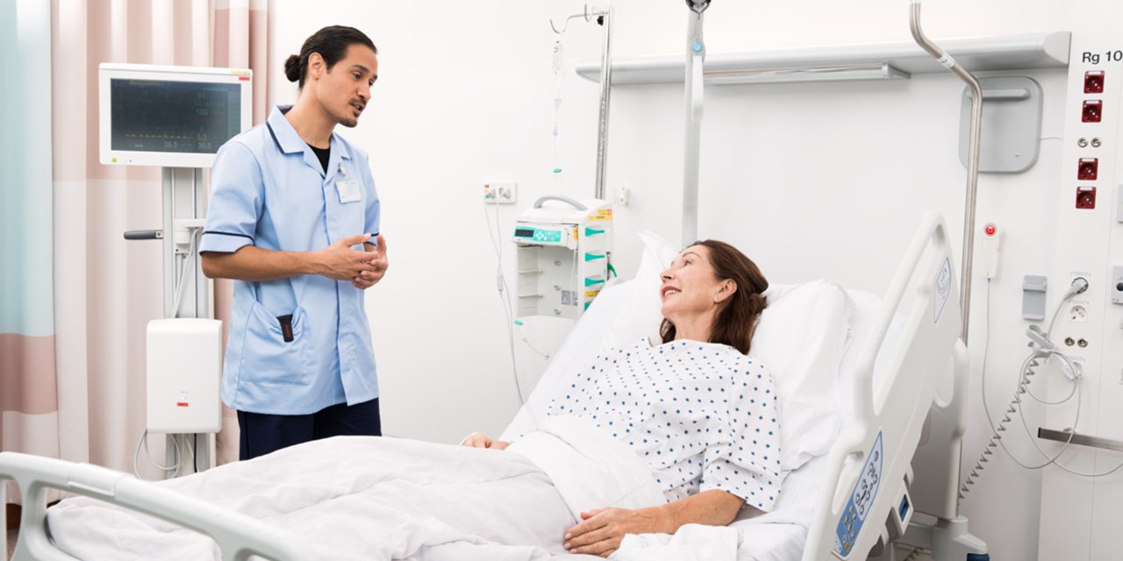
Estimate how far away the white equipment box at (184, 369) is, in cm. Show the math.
Opposite edges: (184, 317), (184, 433)
Real size ≈ 30.1 cm
Size in pixels = 433 - 317 = 116 px
Focal length ≈ 970 px
Depth = focal length × real size / size in pixels = 970 × 30.1 / 116 = 251.7 cm
